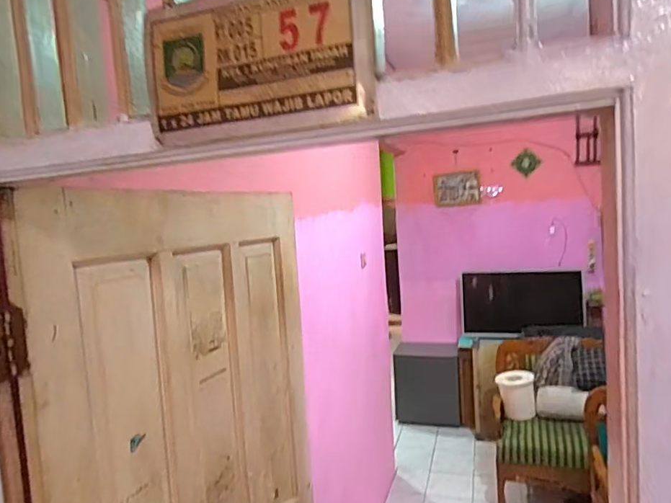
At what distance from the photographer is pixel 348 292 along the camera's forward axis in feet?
9.001

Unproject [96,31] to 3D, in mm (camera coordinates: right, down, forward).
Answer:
(-273, -252, 554)

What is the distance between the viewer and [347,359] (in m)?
2.712

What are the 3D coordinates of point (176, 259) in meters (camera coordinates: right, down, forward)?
(-0.336, 0.017, 1.031)

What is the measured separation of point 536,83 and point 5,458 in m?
0.871

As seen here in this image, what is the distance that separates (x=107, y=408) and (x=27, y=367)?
16.2 centimetres

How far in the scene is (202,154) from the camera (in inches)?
19.47

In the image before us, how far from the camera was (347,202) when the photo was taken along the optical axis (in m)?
2.670

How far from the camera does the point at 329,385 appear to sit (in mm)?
2570

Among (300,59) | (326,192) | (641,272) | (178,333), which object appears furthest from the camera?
(326,192)

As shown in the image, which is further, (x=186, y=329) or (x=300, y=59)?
(x=186, y=329)

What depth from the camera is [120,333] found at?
2.956 feet

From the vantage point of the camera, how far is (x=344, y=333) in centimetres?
270.0

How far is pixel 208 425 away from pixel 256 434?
20.5 centimetres

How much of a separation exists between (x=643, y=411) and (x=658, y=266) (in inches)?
4.53

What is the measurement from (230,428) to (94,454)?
14.93 inches

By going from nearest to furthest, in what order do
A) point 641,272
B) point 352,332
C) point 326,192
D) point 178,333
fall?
point 641,272
point 178,333
point 326,192
point 352,332

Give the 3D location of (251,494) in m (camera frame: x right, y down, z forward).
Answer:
(-0.214, 0.619, 1.262)

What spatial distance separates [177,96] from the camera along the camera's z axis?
1.598 feet

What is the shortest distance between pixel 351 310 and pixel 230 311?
5.372 ft

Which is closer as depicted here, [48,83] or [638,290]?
[638,290]

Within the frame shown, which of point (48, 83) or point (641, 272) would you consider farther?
point (48, 83)

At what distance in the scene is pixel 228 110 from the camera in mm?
471
